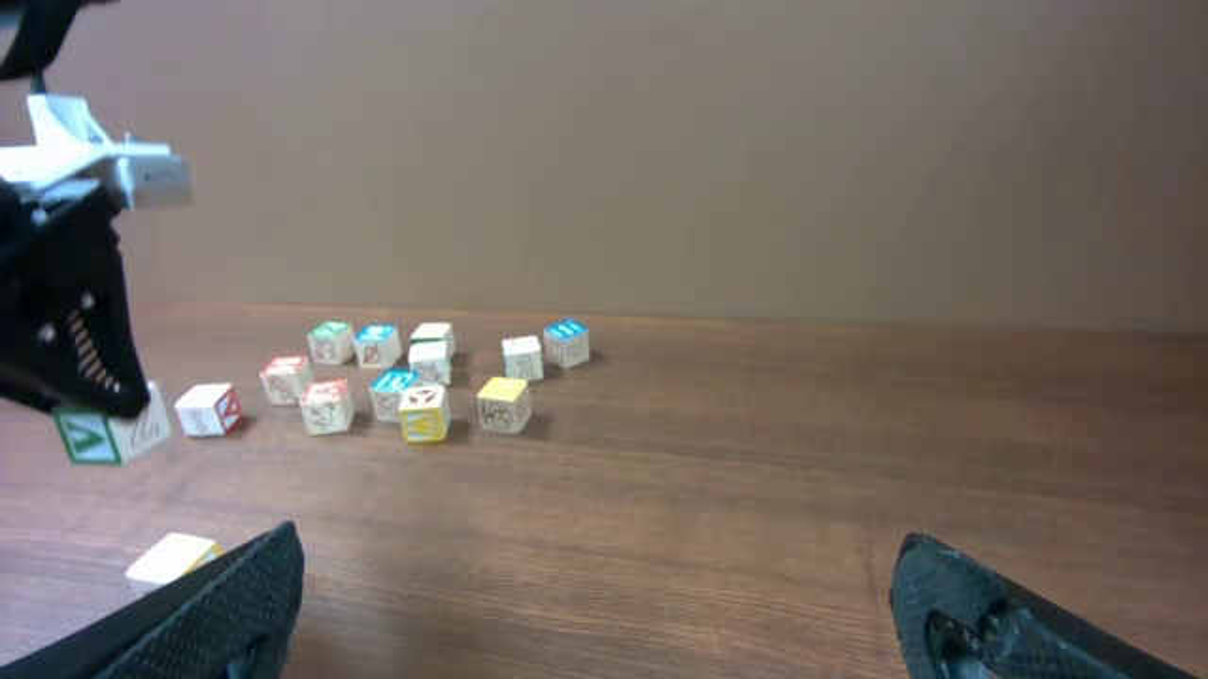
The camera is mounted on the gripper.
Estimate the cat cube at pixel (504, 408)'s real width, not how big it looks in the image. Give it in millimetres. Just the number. 37
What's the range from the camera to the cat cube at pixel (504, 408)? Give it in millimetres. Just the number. 448
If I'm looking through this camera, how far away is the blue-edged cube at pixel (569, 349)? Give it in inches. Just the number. 21.2
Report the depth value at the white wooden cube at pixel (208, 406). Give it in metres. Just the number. 0.460
